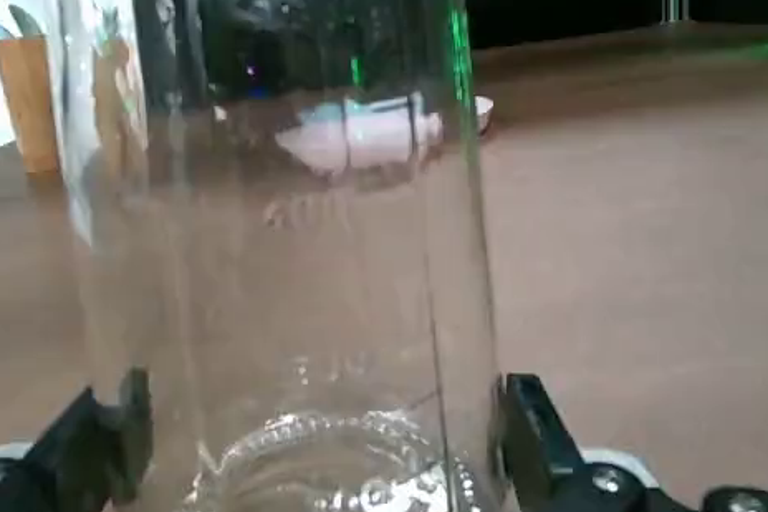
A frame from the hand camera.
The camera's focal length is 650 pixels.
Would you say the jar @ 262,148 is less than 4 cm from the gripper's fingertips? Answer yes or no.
no
